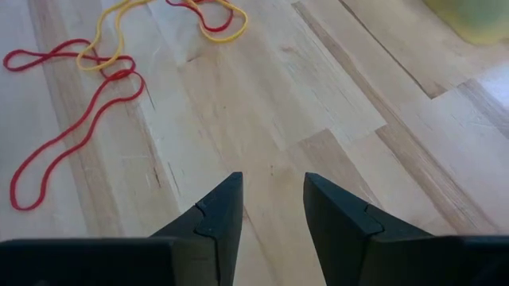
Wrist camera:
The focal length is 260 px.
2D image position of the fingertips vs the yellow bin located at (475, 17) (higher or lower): Lower
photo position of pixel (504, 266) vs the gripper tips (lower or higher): Lower
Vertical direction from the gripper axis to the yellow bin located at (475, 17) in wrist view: Up
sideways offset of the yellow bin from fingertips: Right: 19.6 centimetres
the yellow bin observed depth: 23.9 centimetres
